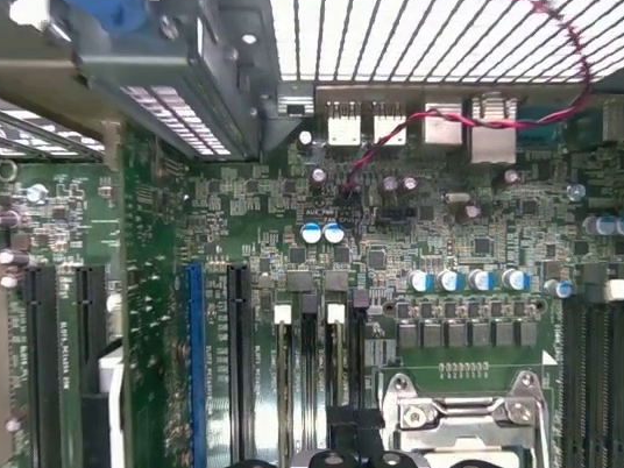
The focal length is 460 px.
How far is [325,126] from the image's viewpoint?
190 millimetres

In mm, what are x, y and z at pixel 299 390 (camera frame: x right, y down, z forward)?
(-5, 66, 193)

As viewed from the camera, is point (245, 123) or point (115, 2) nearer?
point (115, 2)

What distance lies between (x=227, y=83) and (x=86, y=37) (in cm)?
3.9

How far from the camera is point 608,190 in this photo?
19.9cm

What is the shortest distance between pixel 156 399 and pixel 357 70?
12.3 cm

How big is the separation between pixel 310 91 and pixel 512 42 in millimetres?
68

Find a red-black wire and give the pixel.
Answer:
(587, 73)

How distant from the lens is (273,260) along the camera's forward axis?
196mm

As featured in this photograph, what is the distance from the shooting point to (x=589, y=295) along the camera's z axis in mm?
180

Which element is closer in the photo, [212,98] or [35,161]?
[212,98]

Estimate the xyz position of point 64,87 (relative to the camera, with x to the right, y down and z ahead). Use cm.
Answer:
(-5.2, -3.1, 9.9)

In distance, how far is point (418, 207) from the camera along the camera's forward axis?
7.77 inches

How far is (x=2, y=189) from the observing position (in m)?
0.194

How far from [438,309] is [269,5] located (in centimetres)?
13.9

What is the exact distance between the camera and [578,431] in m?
0.195

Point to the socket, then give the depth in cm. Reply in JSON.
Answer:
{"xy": [459, 431], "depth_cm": 19.1}

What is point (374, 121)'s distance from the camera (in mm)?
183
